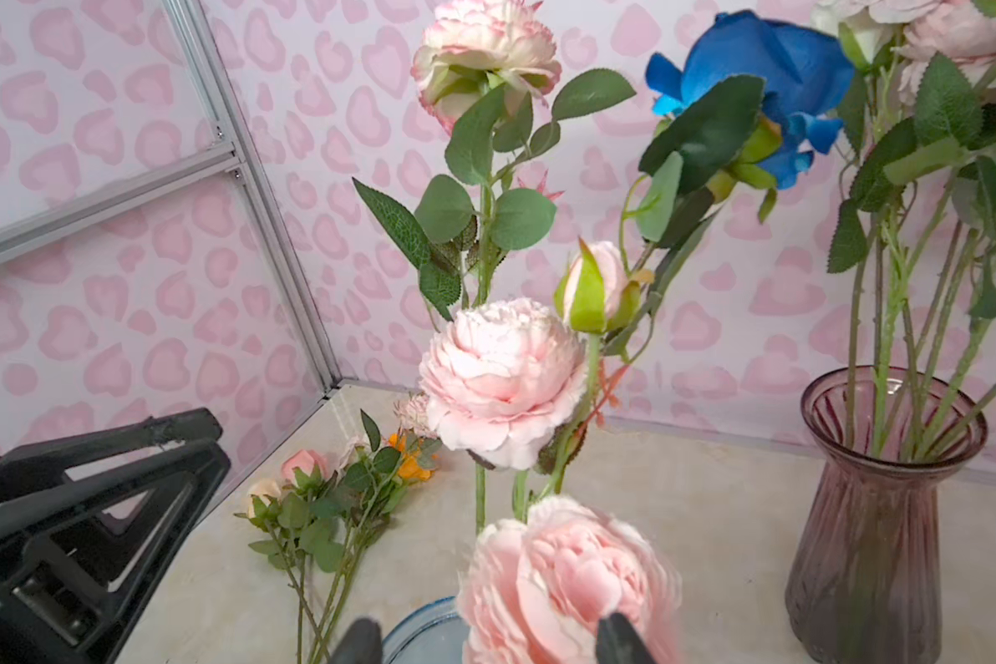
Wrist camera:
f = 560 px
Input: In normalised coordinates running from -1 at the right edge to +1 at the left edge, is the vase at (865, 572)'s horizontal coordinate negative or positive? Format: JSON
Output: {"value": "negative"}
Input: Does the vase sit sideways between the pink rose at (502, 363) and the image's left edge? Format: JSON
Output: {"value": "no"}
Input: If the vase and the pink rose at (502, 363) were lined up directly in front of the lens without changing how far each is from it, which would be at least partly hidden, the pink rose at (502, 363) or the vase? Format: JSON
Output: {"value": "the vase"}
Input: To get the vase sharp after focusing on the pink rose at (502, 363), would the focus have to move farther out? Format: JSON
Output: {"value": "yes"}
